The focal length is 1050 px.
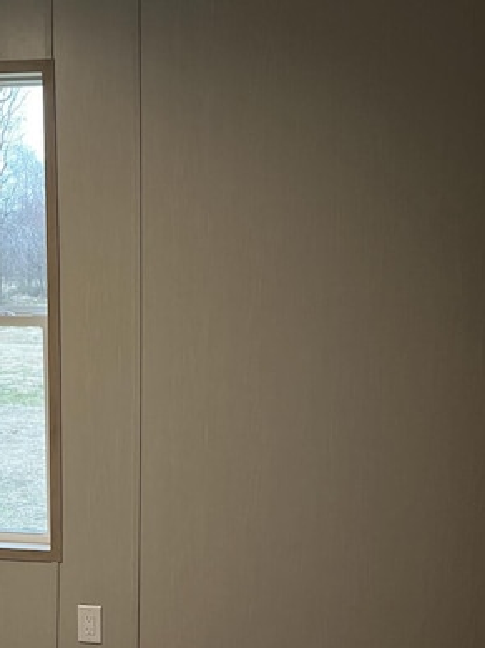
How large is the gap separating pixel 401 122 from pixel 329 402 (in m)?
0.84

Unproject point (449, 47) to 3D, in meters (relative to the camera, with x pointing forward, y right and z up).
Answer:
(3.09, 0.58, 0.77)

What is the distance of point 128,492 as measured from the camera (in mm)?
3265

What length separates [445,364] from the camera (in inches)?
122

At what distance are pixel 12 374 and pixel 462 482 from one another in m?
1.47

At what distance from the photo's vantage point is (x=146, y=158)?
127 inches

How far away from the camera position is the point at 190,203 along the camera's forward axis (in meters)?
3.20

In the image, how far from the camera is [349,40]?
3.13 metres

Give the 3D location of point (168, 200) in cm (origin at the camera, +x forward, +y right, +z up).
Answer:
(321, -23, 37)

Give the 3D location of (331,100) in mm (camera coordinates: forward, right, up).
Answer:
(3144, 253, 645)

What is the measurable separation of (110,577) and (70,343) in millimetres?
765

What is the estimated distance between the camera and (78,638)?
332 cm

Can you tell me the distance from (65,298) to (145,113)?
61 cm

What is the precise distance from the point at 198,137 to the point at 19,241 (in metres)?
0.68

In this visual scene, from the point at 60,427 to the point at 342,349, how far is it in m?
0.93

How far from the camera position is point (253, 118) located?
3170 millimetres

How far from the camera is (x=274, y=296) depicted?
3173 millimetres

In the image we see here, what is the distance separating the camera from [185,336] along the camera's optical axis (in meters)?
3.22
